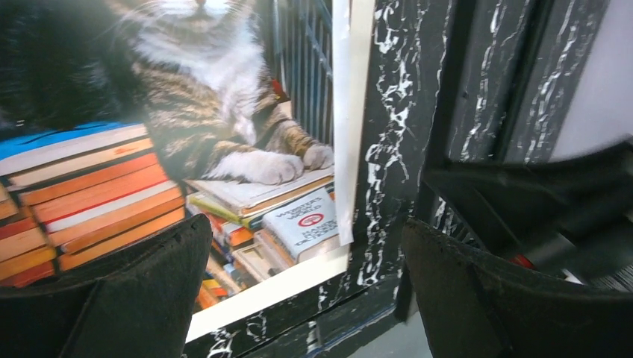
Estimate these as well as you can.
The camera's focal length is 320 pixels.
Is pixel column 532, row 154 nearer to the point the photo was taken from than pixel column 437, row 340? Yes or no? No.
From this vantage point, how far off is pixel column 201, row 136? 23.6cm.
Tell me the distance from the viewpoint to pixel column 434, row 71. 36.0cm.
